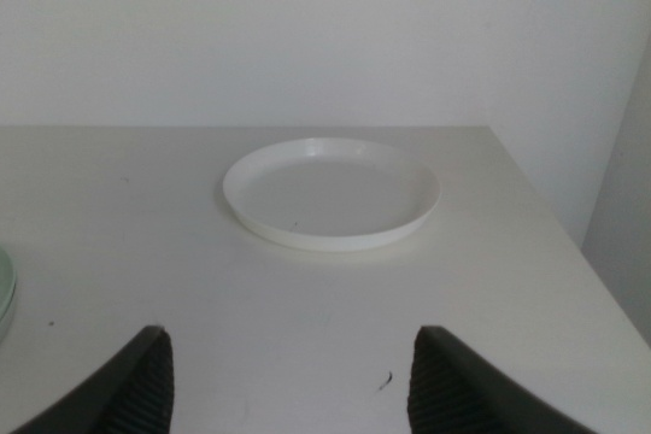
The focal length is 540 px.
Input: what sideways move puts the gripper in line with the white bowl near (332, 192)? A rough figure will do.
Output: Estimate: 5 cm to the right.
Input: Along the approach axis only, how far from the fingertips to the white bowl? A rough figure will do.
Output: About 37 cm along the axis.
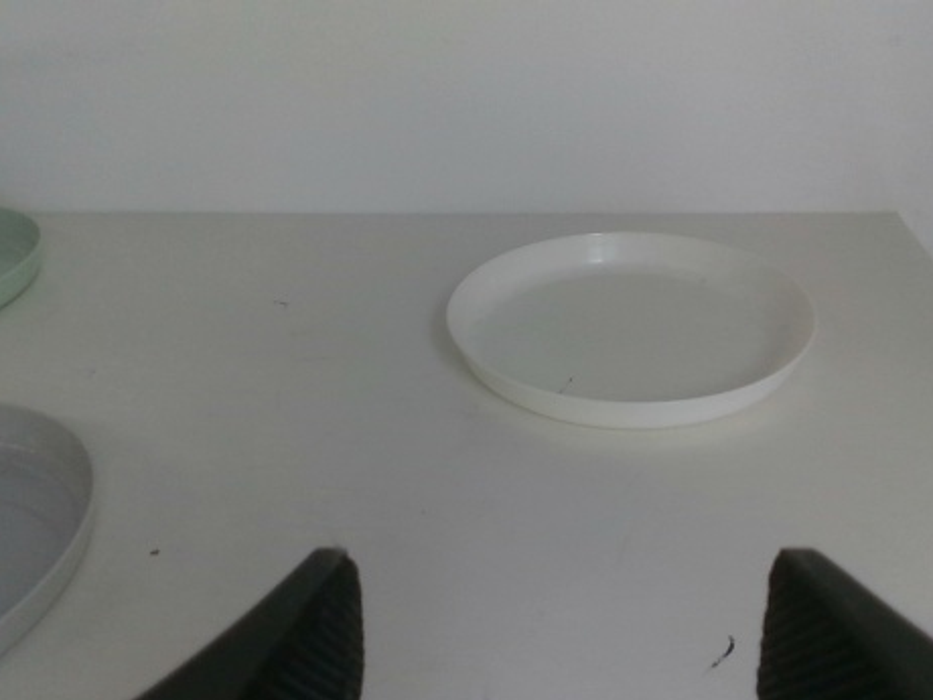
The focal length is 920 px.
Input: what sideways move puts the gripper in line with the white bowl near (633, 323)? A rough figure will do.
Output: Estimate: 5 cm to the right.
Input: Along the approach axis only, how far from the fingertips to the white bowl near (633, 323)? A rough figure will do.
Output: About 37 cm along the axis.
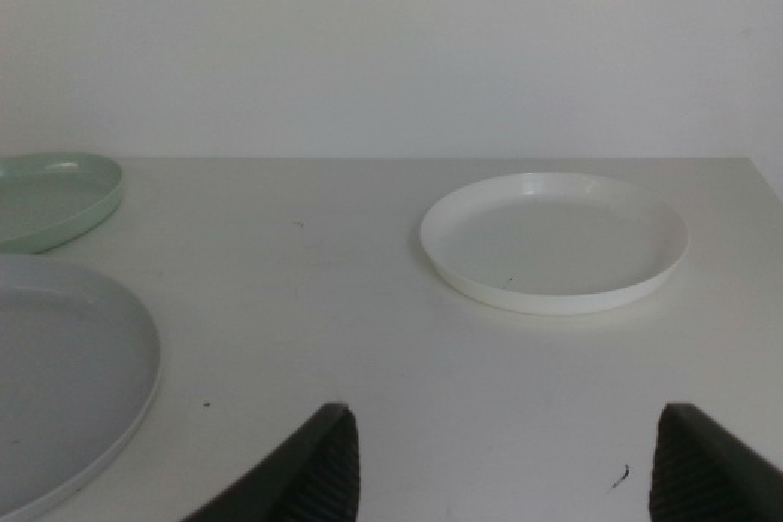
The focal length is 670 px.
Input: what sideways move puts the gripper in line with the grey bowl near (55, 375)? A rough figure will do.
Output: Estimate: 24 cm to the left.
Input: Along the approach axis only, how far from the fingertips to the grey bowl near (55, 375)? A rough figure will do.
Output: About 23 cm along the axis.
